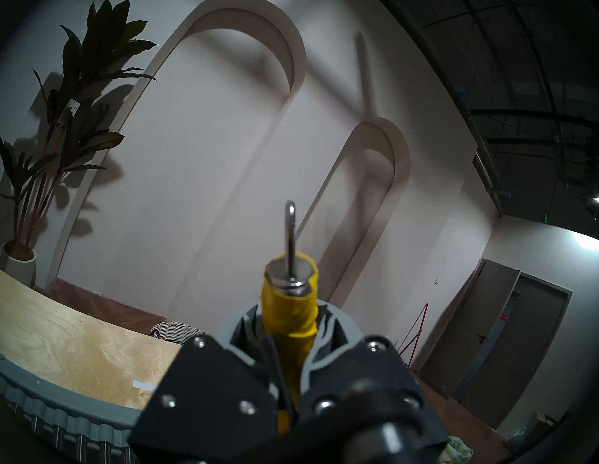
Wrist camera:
Q: What's the camera depth reading for the point at (451, 391), in feet?
A: 9.4 ft
Q: Which one is deeper in the image, the point at (77, 213) or the point at (318, 199)?
A: the point at (318, 199)
Q: Distance to the point at (451, 118) exceeds distance to the point at (312, 67) by how much, in feet?
A: 2.5 ft
Q: Which of the point at (68, 188) or the point at (467, 427) is the shorter distance from the camera?
A: the point at (68, 188)
Q: How far does the point at (77, 213) sit from the point at (68, 188), in feet?
A: 0.7 ft
